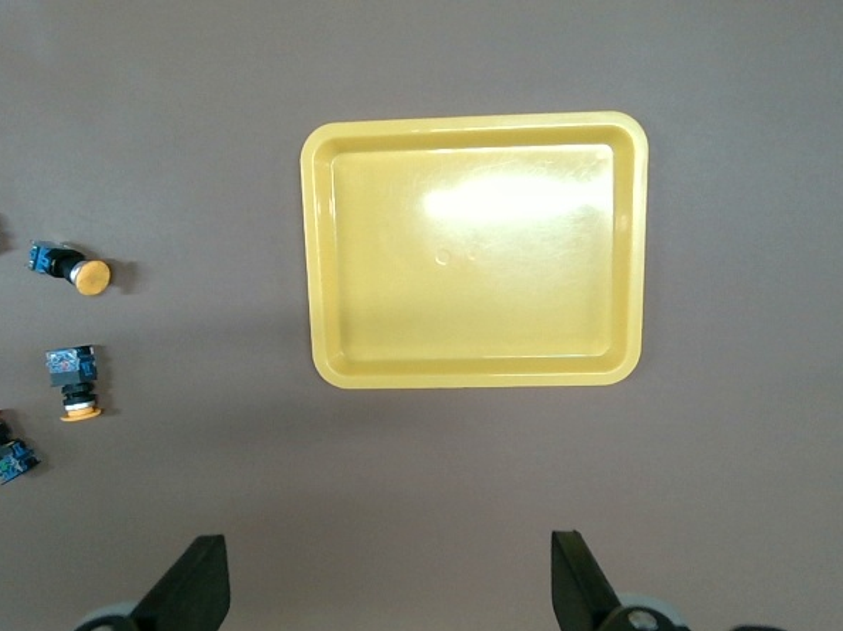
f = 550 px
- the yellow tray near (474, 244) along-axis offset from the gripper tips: 16 in.
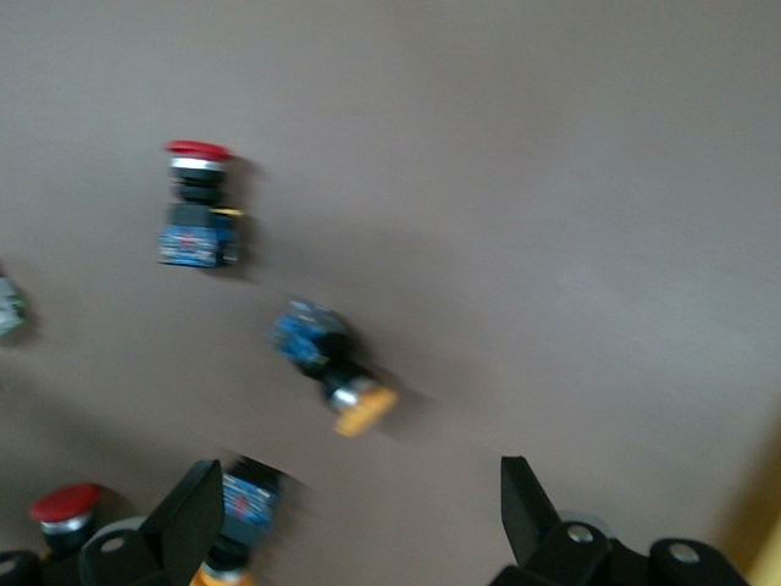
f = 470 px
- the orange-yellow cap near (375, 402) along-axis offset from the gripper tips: 4 in.
